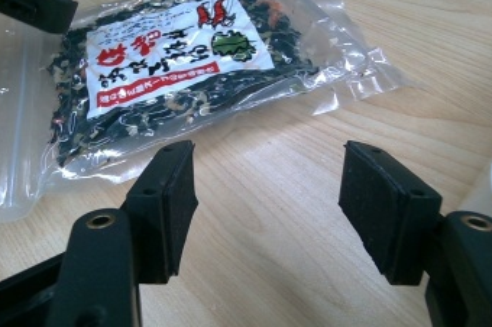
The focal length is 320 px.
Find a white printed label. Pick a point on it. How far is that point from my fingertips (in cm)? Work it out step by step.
Where the fingertips would meet: at (266, 171), depth ~ 11.2 cm
White printed label: at (159, 51), depth ~ 21.2 cm
Ahead = object depth - fingertip depth = 21.2 - 11.2 = 10.0 cm
Right of the fingertips ~ -6.4 cm
Down from the fingertips ~ -7.5 cm
Straight-line distance = sqrt(ahead**2 + right**2 + down**2) = sqrt(10.0**2 + (-6.4)**2 + (-7.5)**2) = 14.0 cm
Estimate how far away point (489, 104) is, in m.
0.182
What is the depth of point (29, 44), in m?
0.256
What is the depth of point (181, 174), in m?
0.087
